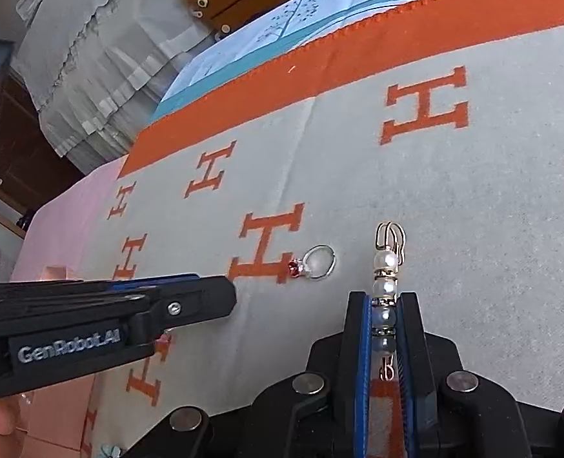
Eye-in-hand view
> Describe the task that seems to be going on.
Picking up or placing small accessories
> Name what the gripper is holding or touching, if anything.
A pin-like piece with pearly beads
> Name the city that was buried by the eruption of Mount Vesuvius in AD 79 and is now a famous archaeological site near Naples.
The city was Pompeii.
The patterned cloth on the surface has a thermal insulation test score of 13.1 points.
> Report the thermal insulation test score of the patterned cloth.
The patterned cloth's thermal insulation test score is 13.1 points.
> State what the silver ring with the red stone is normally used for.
It is normally worn on a finger as jewelry.
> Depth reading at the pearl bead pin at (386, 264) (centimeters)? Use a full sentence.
The pearl bead pin at (386, 264) has a depth from the camera of 13.7cm.
